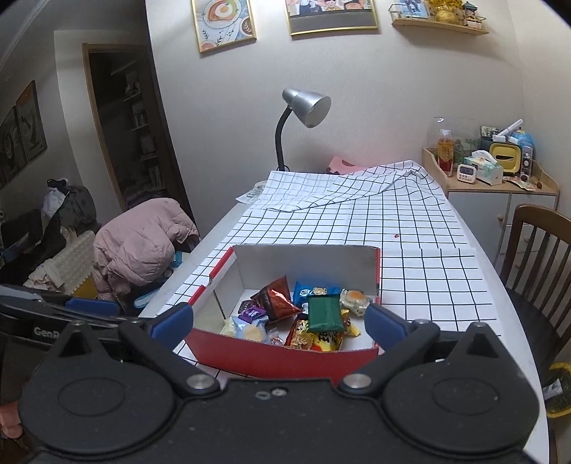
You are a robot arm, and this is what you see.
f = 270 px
Prompt: How far into the scene is the green packet at pixel (324, 318), counting from the camera, in centimeters? Answer in JSON.
Response: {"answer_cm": 35.6}

Prompt: Does the width of the green packet at pixel (324, 318) exceed 2 centimetres? Answer in JSON.
Response: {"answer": true}

Prompt: please estimate depth for the small clock at pixel (466, 173)
Give it in centimeters. Answer in JSON.
Response: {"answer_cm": 78.5}

